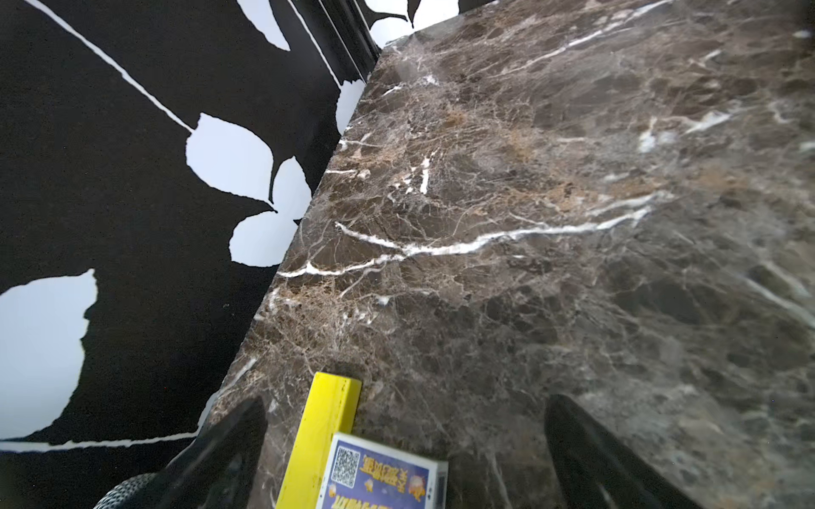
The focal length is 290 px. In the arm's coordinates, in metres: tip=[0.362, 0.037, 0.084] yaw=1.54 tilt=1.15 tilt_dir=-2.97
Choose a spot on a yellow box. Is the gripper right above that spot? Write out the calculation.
Yellow box: pixel (322, 432)
Where the gripper would land: (457, 430)
Offset right in the picture: about -0.075 m
Offset up in the picture: about 0.002 m
Picture right, in the arm's axes = (cos(yaw), sin(yaw)) = (cos(1.54), sin(1.54)) = (0.031, 1.000)
Picture up, in the arm's axes = (-sin(yaw), cos(yaw)) = (-1.000, 0.031)
Move = offset right * picture right + offset up * picture up = -0.075 * (0.031, 1.000) + 0.002 * (-1.000, 0.031) = (-0.004, -0.075) m
New position = tip + move = (0.362, 0.037) + (-0.004, -0.075) = (0.358, -0.038) m
Length of the move = sqrt((-0.004)^2 + (-0.075)^2) = 0.075 m
Lined up (within 0.02 m)? 0.075 >= 0.02, so no
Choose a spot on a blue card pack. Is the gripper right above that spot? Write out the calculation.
Blue card pack: pixel (379, 476)
Where the gripper would land: (457, 430)
Offset right in the picture: about -0.035 m
Offset up in the picture: about -0.018 m
Picture right, in the arm's axes = (cos(yaw), sin(yaw)) = (cos(1.54), sin(1.54)) = (0.031, 1.000)
Picture up, in the arm's axes = (-sin(yaw), cos(yaw)) = (-1.000, 0.031)
Move = offset right * picture right + offset up * picture up = -0.035 * (0.031, 1.000) + (-0.018) * (-1.000, 0.031) = (0.017, -0.036) m
New position = tip + move = (0.362, 0.037) + (0.017, -0.036) = (0.379, 0.001) m
Length of the move = sqrt(0.017^2 + (-0.036)^2) = 0.040 m
Lined up (within 0.02 m)? 0.040 >= 0.02, so no
